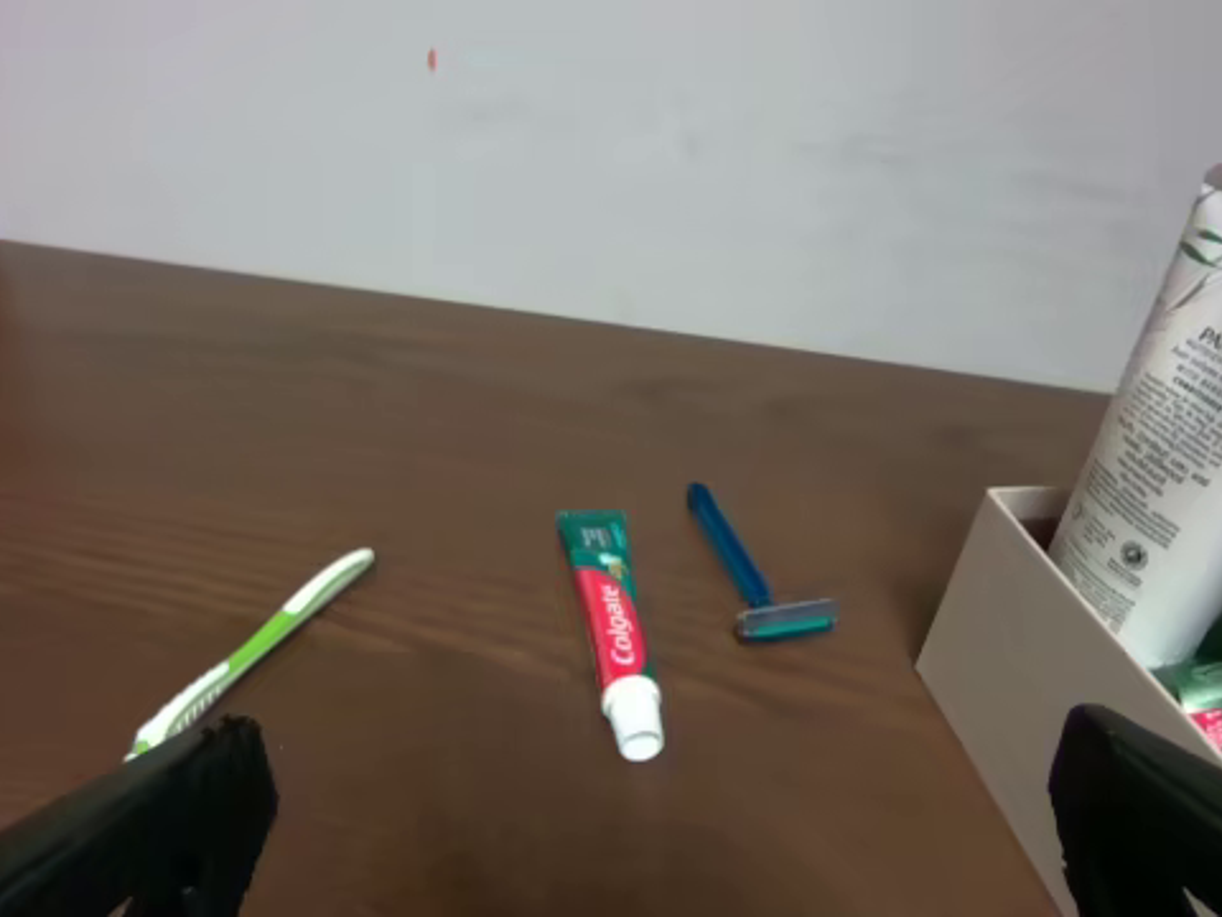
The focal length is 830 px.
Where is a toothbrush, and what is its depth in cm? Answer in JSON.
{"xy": [192, 701], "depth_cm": 28.9}
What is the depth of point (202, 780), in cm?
8.2
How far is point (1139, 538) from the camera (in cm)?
24.7
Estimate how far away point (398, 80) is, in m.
0.546
